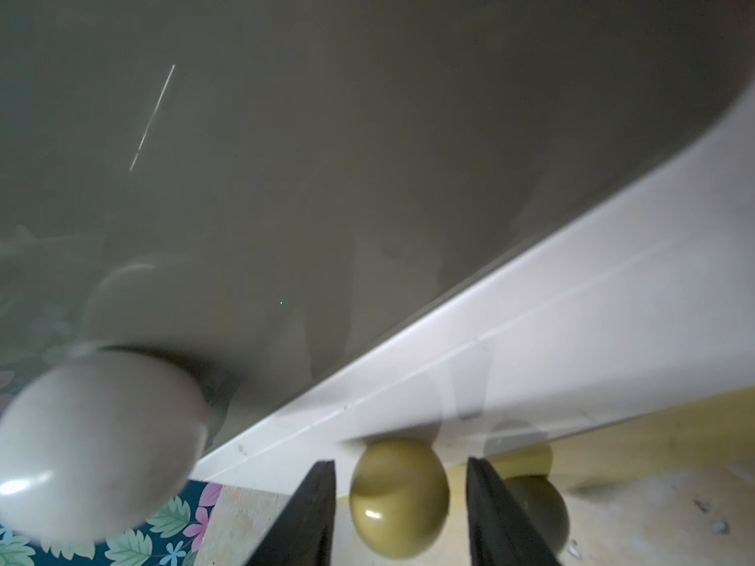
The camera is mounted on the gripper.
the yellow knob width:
2.6 cm
